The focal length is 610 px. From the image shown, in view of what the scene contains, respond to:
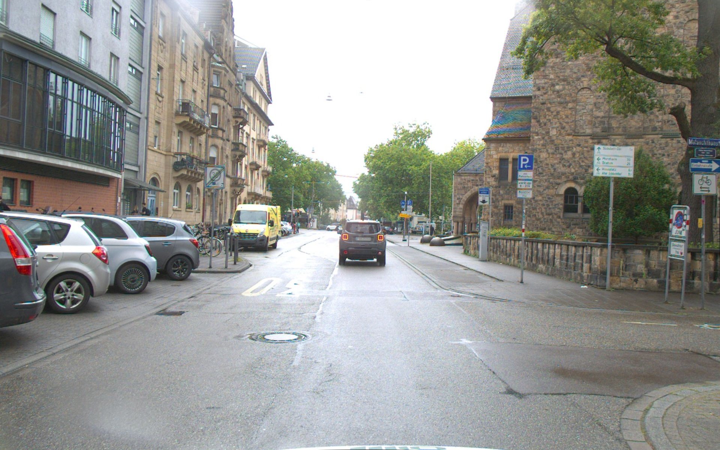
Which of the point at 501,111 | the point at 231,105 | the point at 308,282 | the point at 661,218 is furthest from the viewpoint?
the point at 231,105

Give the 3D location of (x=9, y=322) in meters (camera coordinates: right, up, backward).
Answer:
(-4.02, -1.09, -6.83)

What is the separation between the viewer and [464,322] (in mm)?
9481

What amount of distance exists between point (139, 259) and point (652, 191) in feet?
84.2

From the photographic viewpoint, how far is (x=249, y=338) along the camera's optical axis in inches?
320

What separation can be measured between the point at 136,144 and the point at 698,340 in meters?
35.8

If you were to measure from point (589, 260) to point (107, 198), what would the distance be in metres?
26.6

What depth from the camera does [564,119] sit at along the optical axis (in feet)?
113

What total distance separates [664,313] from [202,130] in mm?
41499

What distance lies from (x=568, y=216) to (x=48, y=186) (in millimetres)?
26582

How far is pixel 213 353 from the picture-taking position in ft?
23.8

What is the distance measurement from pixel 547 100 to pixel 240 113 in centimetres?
3974

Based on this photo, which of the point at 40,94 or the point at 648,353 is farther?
the point at 40,94

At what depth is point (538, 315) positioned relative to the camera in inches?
422

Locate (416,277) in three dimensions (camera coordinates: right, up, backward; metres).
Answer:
(1.52, -1.62, -18.29)

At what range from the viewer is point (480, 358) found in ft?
22.7

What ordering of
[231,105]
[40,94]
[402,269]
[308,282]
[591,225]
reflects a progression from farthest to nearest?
[231,105]
[591,225]
[40,94]
[402,269]
[308,282]

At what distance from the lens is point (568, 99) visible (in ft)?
112

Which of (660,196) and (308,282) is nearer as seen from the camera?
(308,282)

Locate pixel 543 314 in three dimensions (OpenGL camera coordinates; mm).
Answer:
(3213, -1601, -10939)

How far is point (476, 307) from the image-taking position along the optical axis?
11.6 metres

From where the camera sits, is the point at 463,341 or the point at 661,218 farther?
the point at 661,218

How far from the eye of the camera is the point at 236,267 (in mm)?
18968
